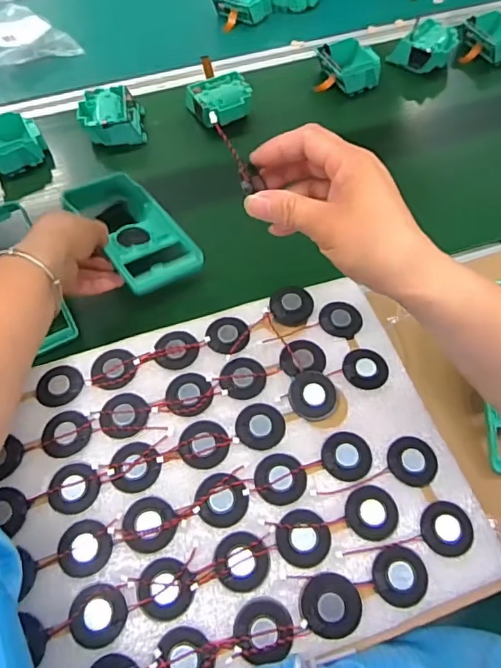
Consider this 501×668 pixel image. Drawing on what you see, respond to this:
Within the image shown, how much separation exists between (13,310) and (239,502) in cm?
19.8

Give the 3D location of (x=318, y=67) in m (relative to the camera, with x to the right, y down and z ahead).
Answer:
(0.100, -0.389, 0.754)

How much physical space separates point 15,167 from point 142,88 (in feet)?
0.749

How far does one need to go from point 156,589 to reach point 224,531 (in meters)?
0.053

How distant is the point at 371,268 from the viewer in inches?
11.65

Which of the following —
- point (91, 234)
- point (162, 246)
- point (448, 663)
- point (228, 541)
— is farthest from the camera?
point (162, 246)

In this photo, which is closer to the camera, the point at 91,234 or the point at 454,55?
the point at 91,234

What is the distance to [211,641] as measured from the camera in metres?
0.305

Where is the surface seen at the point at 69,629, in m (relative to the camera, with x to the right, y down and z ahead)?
(-0.107, 0.176, 0.310)

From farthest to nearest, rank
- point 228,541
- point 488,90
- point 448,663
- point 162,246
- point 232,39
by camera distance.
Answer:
1. point 232,39
2. point 488,90
3. point 162,246
4. point 228,541
5. point 448,663

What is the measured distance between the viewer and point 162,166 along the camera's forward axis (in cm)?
67.7

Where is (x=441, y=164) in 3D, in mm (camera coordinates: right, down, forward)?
(299, -266, 811)

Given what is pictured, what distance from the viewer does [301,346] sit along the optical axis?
40.4cm

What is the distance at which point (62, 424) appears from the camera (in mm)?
371

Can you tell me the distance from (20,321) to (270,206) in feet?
0.619

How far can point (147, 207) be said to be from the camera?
0.582 m

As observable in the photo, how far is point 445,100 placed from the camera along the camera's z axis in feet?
2.518

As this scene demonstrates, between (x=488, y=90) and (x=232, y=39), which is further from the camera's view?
(x=232, y=39)

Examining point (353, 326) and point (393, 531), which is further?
point (353, 326)

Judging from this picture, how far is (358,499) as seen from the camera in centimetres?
34.5

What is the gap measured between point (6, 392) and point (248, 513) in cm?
17.9

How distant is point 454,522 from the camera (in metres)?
0.340

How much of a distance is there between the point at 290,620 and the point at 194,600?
0.193 ft
